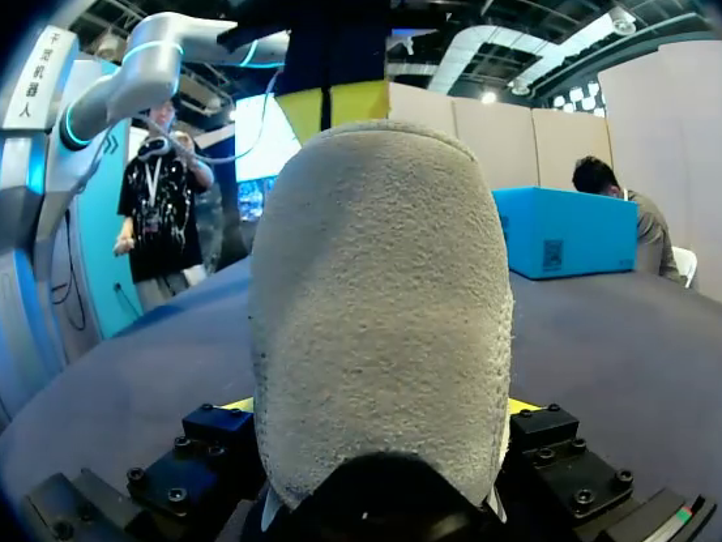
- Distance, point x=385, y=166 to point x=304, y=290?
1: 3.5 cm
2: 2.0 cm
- 1
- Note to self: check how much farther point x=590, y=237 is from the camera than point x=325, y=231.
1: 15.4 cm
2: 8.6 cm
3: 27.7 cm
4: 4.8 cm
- 3
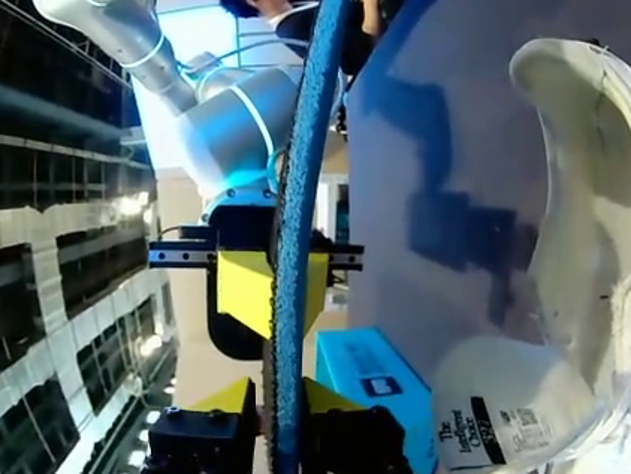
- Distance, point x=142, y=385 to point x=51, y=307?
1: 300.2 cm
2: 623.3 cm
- 1
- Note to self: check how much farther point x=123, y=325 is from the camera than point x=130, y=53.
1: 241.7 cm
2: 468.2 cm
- 2
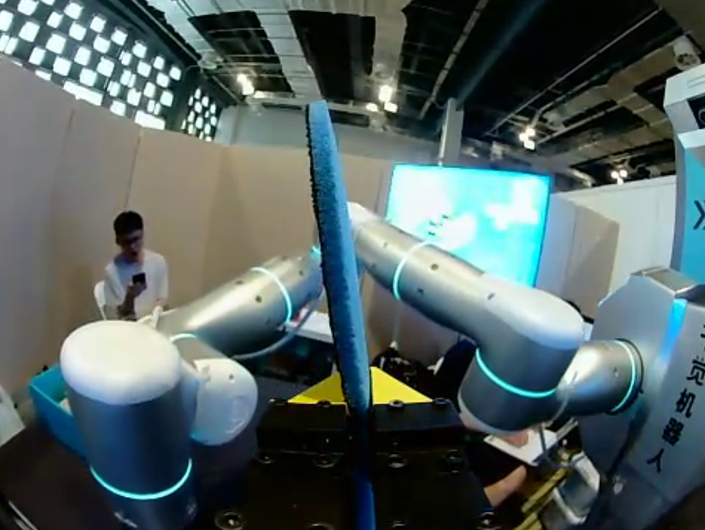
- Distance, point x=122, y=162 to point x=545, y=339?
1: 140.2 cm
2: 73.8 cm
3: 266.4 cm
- 3
